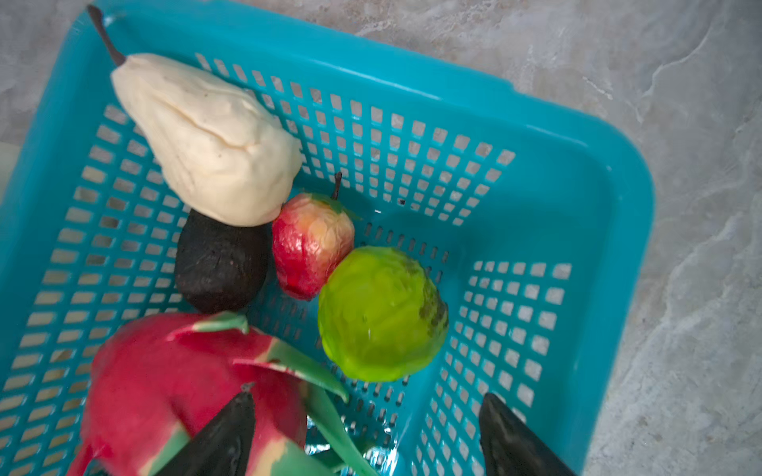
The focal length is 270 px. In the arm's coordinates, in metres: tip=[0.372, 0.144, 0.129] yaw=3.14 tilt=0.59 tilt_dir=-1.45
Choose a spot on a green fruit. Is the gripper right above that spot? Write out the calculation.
Green fruit: pixel (382, 314)
Spot straight below the gripper: (378, 369)
Gap right in the picture ≈ 0.002 m
Gap up in the picture ≈ 0.025 m
Picture right, in the arm's axes = (cos(yaw), sin(yaw)) = (cos(3.14), sin(3.14)) = (-1.000, 0.002)
Picture up, in the arm's axes = (-sin(yaw), cos(yaw)) = (-0.002, -1.000)
Move = gap right × picture right + gap up × picture up = 0.002 × (-1.000, 0.002) + 0.025 × (-0.002, -1.000) = (-0.002, -0.025) m
Target = tip + move = (0.372, 0.144) + (-0.002, -0.025) = (0.370, 0.119) m
Distance to move = √((-0.002)² + (-0.025)²) = 0.025 m
Lined up (within 0.02 m)? 0.025 ≥ 0.02, so no
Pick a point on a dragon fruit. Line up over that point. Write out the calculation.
Dragon fruit: pixel (176, 364)
Spot straight below the gripper: (378, 369)
Gap right in the picture ≈ -0.100 m
Gap up in the picture ≈ 0.001 m
Picture right, in the arm's axes = (cos(yaw), sin(yaw)) = (cos(3.14), sin(3.14)) = (-1.000, 0.002)
Picture up, in the arm's axes = (-sin(yaw), cos(yaw)) = (-0.002, -1.000)
Move = gap right × picture right + gap up × picture up = -0.100 × (-1.000, 0.002) + 0.001 × (-0.002, -1.000) = (0.100, -0.001) m
Target = tip + move = (0.372, 0.144) + (0.100, -0.001) = (0.472, 0.143) m
Distance to move = √(0.100² + (-0.001)²) = 0.100 m
Lined up to begin with (within 0.02 m)? 0.100 ≥ 0.02, so no
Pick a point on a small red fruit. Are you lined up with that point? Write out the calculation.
Small red fruit: pixel (313, 229)
Spot straight below the gripper: (378, 369)
Gap right in the picture ≈ -0.040 m
Gap up in the picture ≈ 0.069 m
Picture right, in the arm's axes = (cos(yaw), sin(yaw)) = (cos(3.14), sin(3.14)) = (-1.000, 0.002)
Picture up, in the arm's axes = (-sin(yaw), cos(yaw)) = (-0.002, -1.000)
Move = gap right × picture right + gap up × picture up = -0.040 × (-1.000, 0.002) + 0.069 × (-0.002, -1.000) = (0.040, -0.069) m
Target = tip + move = (0.372, 0.144) + (0.040, -0.069) = (0.412, 0.075) m
Distance to move = √(0.040² + (-0.069)²) = 0.080 m
Lined up (within 0.02 m)? 0.080 ≥ 0.02, so no
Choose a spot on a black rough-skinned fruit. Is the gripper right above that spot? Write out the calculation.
Black rough-skinned fruit: pixel (223, 253)
Spot straight below the gripper: (378, 369)
Gap right in the picture ≈ -0.098 m
Gap up in the picture ≈ 0.056 m
Picture right, in the arm's axes = (cos(yaw), sin(yaw)) = (cos(3.14), sin(3.14)) = (-1.000, 0.002)
Picture up, in the arm's axes = (-sin(yaw), cos(yaw)) = (-0.002, -1.000)
Move = gap right × picture right + gap up × picture up = -0.098 × (-1.000, 0.002) + 0.056 × (-0.002, -1.000) = (0.098, -0.056) m
Target = tip + move = (0.372, 0.144) + (0.098, -0.056) = (0.470, 0.088) m
Distance to move = √(0.098² + (-0.056)²) = 0.113 m
Lined up (within 0.02 m)? 0.113 ≥ 0.02, so no
